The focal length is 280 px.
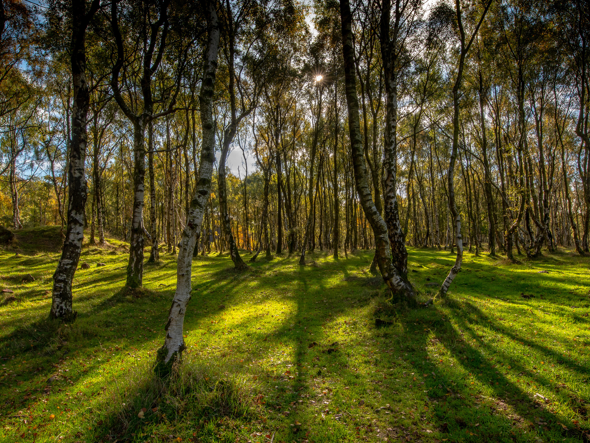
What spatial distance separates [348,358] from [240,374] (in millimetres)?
2863

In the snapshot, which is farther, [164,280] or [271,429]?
[164,280]

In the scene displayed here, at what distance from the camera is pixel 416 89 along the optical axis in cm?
2416

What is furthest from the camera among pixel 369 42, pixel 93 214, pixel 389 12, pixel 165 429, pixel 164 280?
pixel 93 214

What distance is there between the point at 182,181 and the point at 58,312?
40216 millimetres

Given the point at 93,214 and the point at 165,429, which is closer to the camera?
the point at 165,429

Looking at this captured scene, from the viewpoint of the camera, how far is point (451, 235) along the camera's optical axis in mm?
44866

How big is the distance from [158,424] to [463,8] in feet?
66.0

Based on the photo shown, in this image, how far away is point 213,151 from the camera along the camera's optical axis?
245 inches

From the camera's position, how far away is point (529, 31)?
2041cm

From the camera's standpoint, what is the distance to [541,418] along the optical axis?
451 centimetres

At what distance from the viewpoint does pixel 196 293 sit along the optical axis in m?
13.5

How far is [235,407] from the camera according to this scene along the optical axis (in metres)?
4.53

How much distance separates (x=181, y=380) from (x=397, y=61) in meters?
21.5

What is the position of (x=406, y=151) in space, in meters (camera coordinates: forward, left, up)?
(37.61, -14.34, 9.10)

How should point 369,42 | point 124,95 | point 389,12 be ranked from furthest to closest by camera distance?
point 124,95, point 369,42, point 389,12

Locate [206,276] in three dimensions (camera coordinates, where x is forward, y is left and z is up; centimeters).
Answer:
(1781, 593, -359)

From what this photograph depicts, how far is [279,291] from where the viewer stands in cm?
1453

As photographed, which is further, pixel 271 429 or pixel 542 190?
pixel 542 190

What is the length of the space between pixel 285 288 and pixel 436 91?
21074 millimetres

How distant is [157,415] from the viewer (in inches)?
165

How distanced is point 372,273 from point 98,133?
28.5 metres

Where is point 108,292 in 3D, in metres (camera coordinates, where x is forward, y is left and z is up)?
(11.92, 8.49, -3.22)
